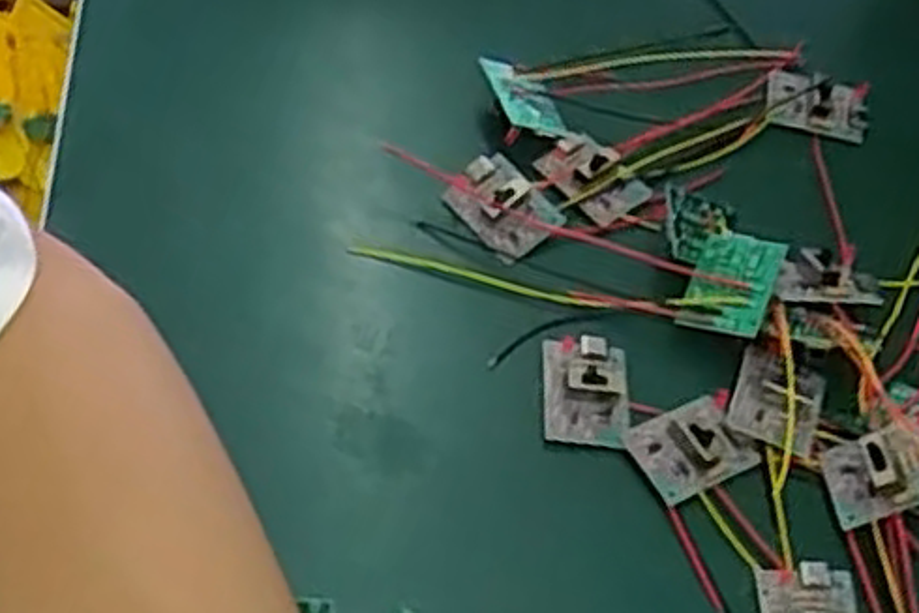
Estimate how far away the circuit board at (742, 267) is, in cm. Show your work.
Edge pixels: (748, 235), (714, 332)
True size ≈ 3.3 cm
Apparent size = sqrt((748 - 714)^2 + (332 - 235)^2) = 103 px
Focal length ≈ 1220 px
Depth = focal length * true size / apparent size = 1220 * 3.3 / 103 = 39.1 cm
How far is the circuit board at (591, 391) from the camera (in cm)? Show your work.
Edge pixels: (585, 333), (585, 446)
True size ≈ 3.5 cm
Apparent size = 446 - 333 = 113 px
Depth = focal length * true size / apparent size = 1220 * 3.5 / 113 = 37.8 cm
